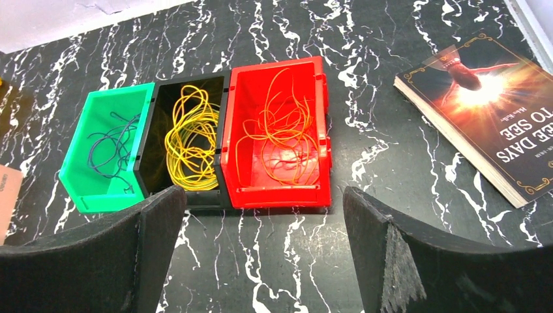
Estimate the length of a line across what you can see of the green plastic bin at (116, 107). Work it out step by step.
Physical size ≈ 18.3 cm
Opposite edges: (99, 212), (111, 89)
Size in the image = sqrt((111 - 99)^2 + (212 - 89)^2) = 124 px
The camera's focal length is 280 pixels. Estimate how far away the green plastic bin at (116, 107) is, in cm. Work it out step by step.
Distance = focal length * physical size / size in the image = 280 * 18.3 / 124 = 41.3 cm
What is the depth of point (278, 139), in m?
0.363
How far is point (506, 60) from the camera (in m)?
0.361
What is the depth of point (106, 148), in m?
0.447
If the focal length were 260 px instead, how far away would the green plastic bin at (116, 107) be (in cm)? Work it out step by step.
Distance = focal length * physical size / size in the image = 260 * 18.3 / 124 = 38.4 cm
